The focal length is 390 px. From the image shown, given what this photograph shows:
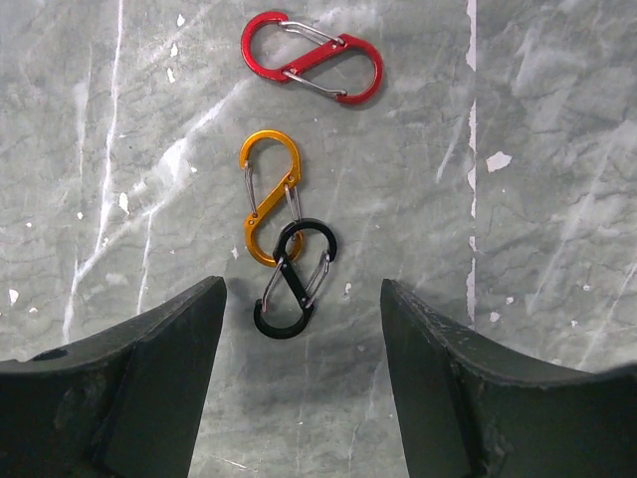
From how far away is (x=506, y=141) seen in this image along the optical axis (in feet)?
0.462

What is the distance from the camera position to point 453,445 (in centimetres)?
7.8

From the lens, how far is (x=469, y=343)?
90mm

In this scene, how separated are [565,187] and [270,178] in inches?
4.32

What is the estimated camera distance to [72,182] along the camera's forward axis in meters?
0.155

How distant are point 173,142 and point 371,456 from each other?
0.155m

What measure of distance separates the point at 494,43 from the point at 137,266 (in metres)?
0.159

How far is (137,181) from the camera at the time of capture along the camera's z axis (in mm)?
153

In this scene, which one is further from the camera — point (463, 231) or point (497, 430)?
point (463, 231)

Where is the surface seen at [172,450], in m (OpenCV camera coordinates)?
(-0.039, 0.056, 0.103)

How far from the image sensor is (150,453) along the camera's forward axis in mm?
91

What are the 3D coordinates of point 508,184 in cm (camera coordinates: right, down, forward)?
(7.1, -2.1, 14.4)

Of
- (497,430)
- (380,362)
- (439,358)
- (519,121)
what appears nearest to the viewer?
(497,430)

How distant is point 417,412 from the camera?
0.337 feet

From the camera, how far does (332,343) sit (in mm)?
160

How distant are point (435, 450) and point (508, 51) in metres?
0.130

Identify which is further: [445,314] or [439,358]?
[445,314]
